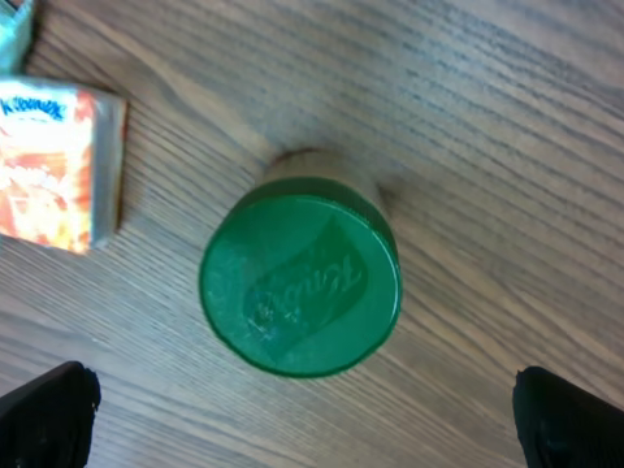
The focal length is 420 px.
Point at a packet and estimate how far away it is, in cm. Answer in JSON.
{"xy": [52, 121], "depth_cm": 17.6}
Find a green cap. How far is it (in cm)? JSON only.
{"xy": [300, 272], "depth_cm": 12.9}
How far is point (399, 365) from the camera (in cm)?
23.9
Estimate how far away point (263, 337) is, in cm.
13.6
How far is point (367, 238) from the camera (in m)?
0.12
